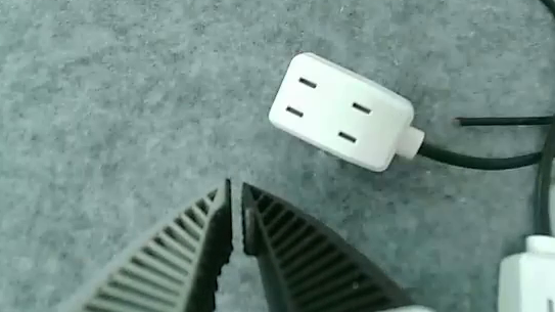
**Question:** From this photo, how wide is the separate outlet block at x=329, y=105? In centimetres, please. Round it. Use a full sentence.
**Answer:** The estimated width of the separate outlet block at x=329, y=105 is 3 centimetres.

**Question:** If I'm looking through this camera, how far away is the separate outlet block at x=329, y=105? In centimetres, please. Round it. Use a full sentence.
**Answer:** The distance between the lens and the separate outlet block at x=329, y=105 is 17 centimetres.

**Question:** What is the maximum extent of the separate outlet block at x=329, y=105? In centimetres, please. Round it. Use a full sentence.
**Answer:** The longest measurement of the separate outlet block at x=329, y=105 is around 6 centimetres.

